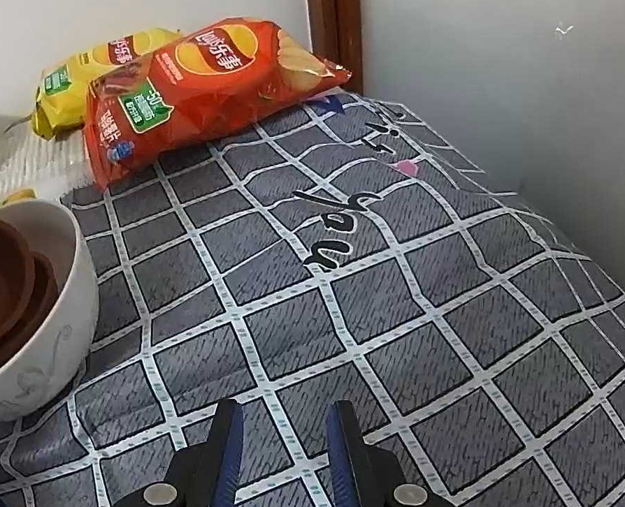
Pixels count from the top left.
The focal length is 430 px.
> depth from camera for the surface at 62,381
I need it in cm. Format: JSON
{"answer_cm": 16.0}
> Between the surface at 62,381 and the surface at 542,383, what's the distance, in cm? Format: JSON
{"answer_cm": 21.2}
> Is the surface at 549,341 less than 30 cm out from the lens? Format: JSON
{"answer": true}
